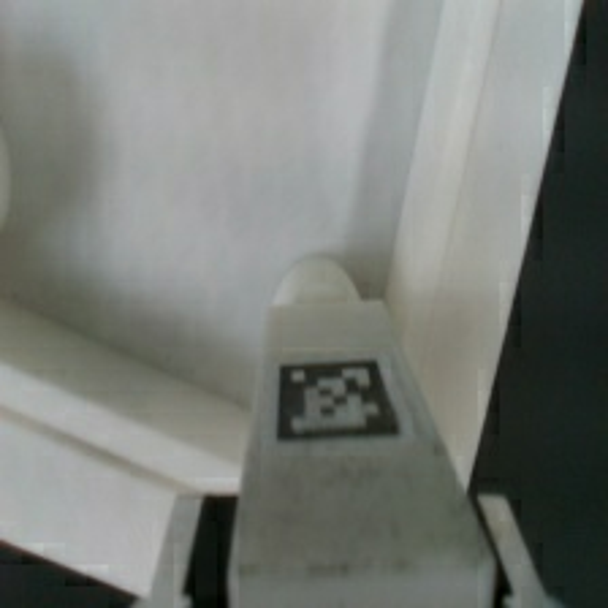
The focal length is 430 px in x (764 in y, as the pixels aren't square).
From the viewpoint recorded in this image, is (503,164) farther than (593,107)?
No

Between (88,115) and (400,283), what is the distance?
0.324 ft

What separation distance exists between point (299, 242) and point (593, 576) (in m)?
0.137

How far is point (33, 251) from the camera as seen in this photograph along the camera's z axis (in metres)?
0.135

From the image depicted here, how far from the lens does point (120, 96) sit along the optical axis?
0.429 feet

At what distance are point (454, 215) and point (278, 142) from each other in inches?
2.16

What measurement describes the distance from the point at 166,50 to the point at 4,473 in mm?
81

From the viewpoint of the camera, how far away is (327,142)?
5.36 inches

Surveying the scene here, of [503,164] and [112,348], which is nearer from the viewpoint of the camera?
[503,164]

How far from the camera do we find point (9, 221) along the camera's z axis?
0.133m

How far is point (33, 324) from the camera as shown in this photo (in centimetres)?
13.4

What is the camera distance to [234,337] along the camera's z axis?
14.3 cm

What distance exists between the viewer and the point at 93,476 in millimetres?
119

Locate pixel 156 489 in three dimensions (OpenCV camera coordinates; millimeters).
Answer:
(-43, 30, 120)

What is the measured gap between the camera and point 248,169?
13.6 centimetres

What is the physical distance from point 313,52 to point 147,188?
0.057 metres

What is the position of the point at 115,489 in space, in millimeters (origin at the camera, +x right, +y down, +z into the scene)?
(-54, 30, 119)

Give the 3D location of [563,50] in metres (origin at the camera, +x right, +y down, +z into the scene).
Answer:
(0.065, -0.036, 0.110)

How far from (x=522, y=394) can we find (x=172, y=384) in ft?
0.399

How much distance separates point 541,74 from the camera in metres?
0.111
